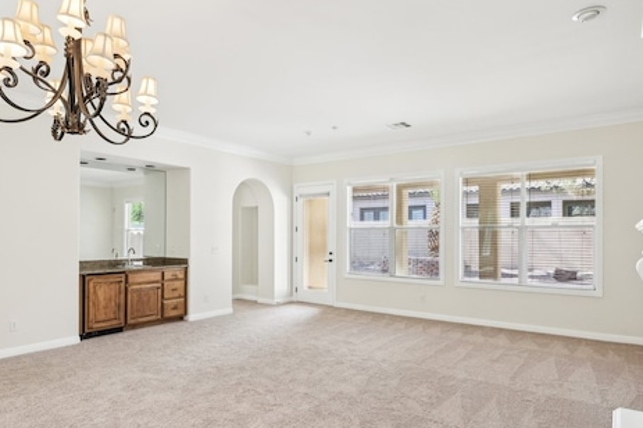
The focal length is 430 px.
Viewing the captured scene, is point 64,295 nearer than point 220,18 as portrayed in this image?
No

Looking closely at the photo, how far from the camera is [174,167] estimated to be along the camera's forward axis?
657cm

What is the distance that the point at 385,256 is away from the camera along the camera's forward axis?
7.61 meters

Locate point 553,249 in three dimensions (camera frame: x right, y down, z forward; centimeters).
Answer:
(314, 50, 619)

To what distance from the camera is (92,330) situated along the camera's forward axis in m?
5.27

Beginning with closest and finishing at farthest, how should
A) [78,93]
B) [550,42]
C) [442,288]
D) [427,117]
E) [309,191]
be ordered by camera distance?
[78,93], [550,42], [427,117], [442,288], [309,191]

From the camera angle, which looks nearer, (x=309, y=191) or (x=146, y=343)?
(x=146, y=343)

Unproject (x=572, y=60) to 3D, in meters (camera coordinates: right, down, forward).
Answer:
(2.21, -1.35, 4.14)

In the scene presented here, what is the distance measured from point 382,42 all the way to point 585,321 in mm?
4614

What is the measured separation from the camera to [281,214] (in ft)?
27.8

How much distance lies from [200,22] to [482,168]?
4.82 meters

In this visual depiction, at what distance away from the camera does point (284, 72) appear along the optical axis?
4.23 metres

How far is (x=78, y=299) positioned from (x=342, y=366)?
11.2 ft

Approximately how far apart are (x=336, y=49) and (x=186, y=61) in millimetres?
1353

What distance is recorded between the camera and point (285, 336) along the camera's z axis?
5.57 metres

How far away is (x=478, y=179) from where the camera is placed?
677cm

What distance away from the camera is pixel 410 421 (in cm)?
309

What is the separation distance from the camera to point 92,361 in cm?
426

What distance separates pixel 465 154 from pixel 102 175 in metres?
5.92

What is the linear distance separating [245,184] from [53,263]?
14.7ft

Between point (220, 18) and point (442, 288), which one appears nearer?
point (220, 18)

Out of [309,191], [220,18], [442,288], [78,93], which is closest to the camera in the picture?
[78,93]

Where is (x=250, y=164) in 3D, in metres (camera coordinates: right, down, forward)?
(-1.31, -0.88, 7.77)
